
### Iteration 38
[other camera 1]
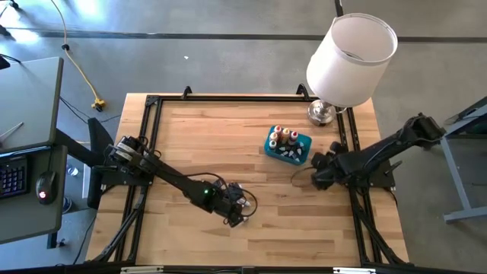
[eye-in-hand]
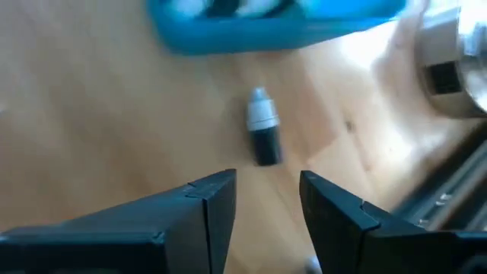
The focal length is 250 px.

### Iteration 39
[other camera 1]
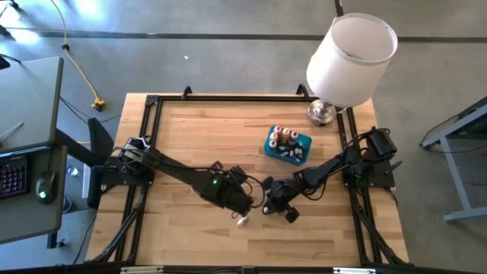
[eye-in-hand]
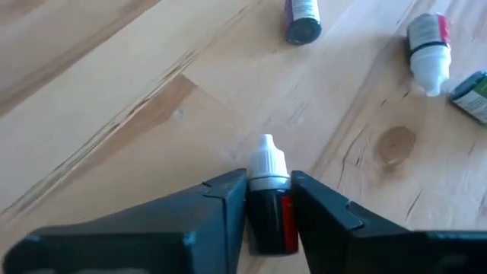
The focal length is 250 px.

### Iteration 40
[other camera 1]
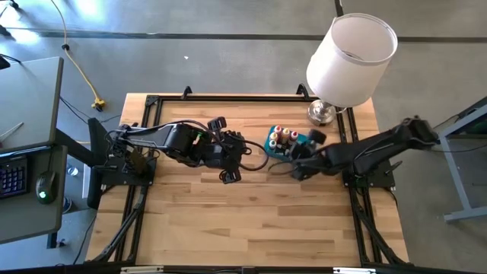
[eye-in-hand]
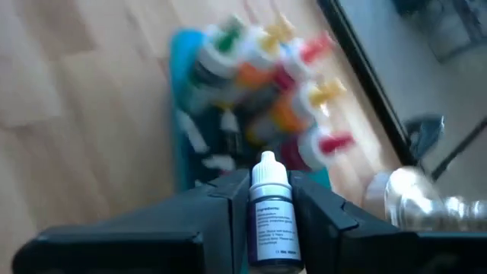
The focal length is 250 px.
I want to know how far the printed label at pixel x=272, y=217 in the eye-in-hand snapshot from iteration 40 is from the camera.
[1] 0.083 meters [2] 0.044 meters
[1]
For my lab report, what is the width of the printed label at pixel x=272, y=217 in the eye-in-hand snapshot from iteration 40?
0.014 meters.
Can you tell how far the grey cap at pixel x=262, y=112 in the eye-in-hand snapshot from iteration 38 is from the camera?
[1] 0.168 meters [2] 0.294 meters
[1]
